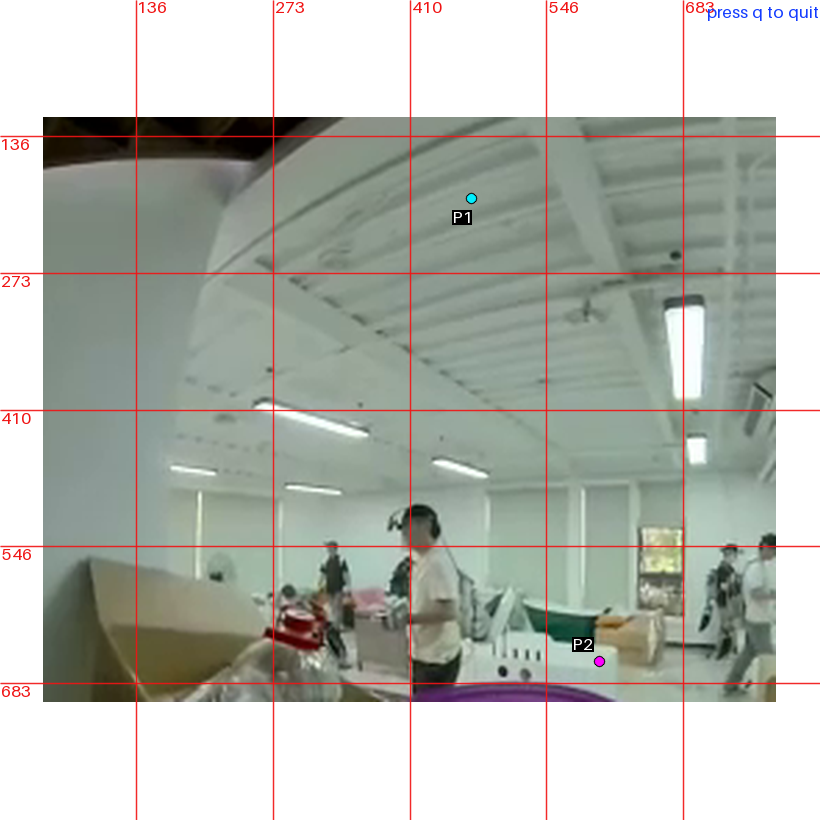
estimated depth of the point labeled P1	1.9 meters.
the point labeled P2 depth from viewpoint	2.5 meters.
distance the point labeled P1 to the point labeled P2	3.0 meters.
